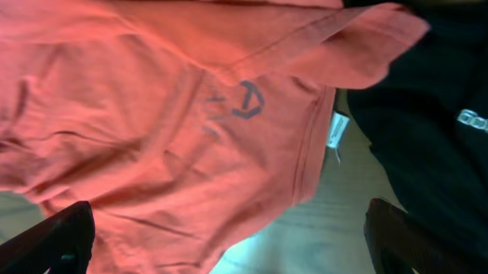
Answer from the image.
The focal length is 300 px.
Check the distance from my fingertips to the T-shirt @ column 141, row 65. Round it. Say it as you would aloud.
twenty-four centimetres
